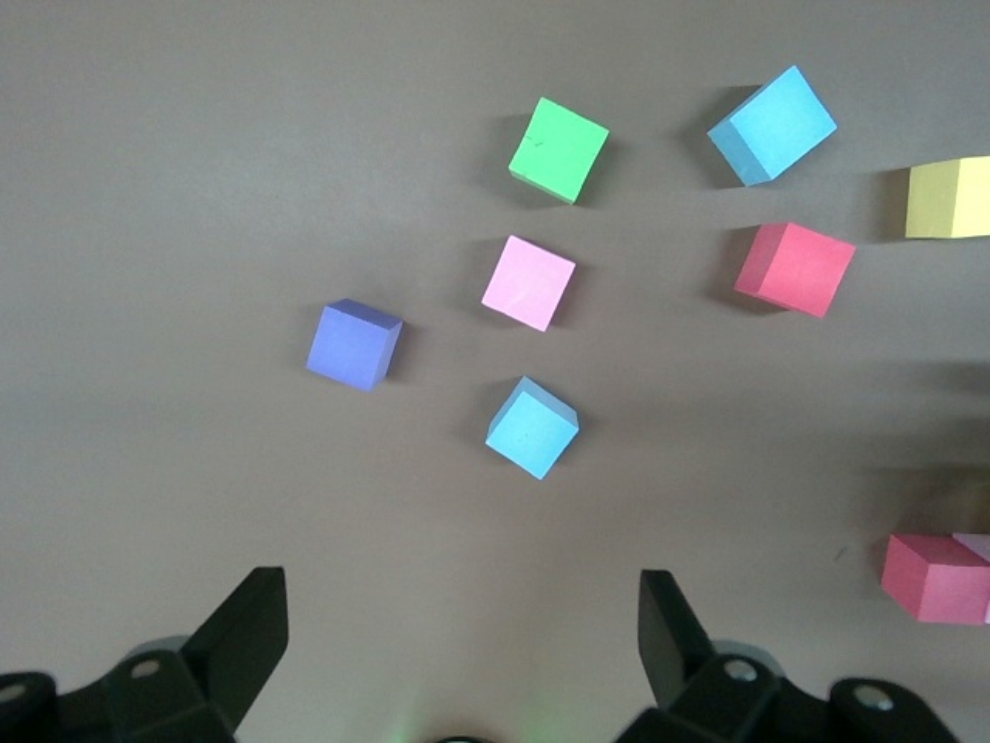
Seen from the camera, the green cube near [562, 143] lies at a depth of 47.2 centimetres.
The breadth of the pink block near [795, 267] is about 7.6 centimetres.
The light blue block near [781, 123] is at a depth of 46.1 centimetres.
Edge to edge, the green cube near [562, 143] spans 5.7 centimetres.
Measured from the camera, the pale yellow foam cube near [950, 189] is 47.2 centimetres away.
